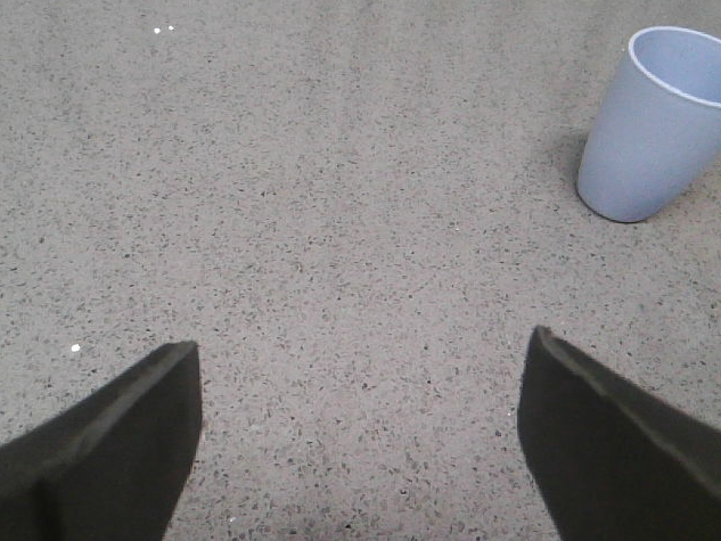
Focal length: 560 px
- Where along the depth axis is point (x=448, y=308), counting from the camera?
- 31.9 cm
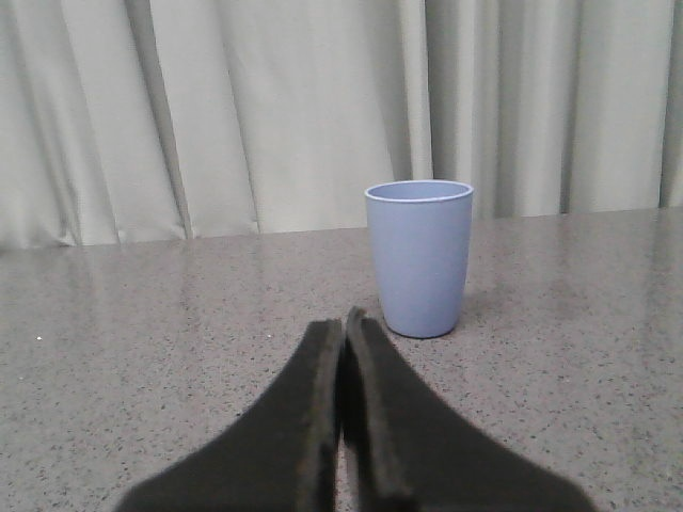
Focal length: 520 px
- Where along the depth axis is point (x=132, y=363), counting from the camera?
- 37.3 cm
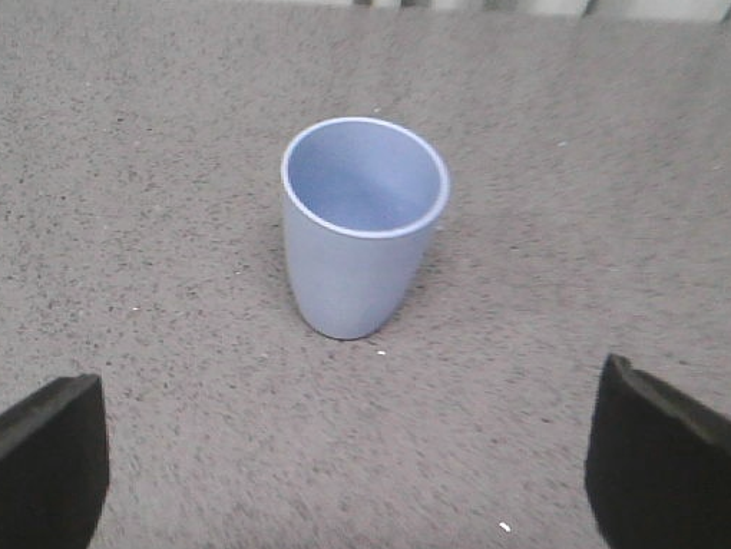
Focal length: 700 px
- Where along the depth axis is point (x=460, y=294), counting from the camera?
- 42.3 cm
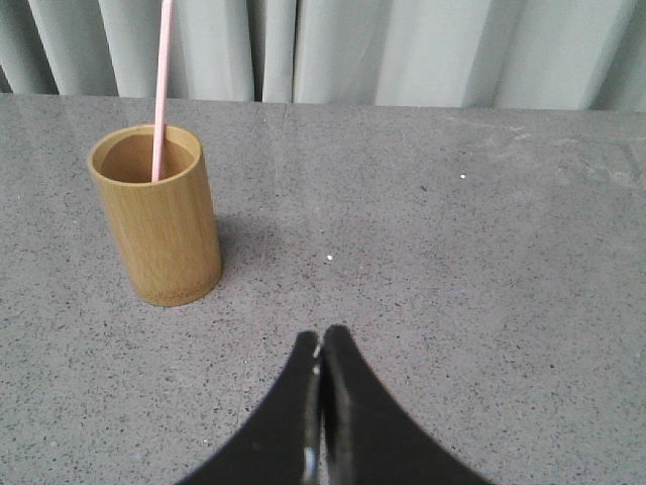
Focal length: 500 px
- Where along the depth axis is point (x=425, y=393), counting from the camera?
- 36.6 cm
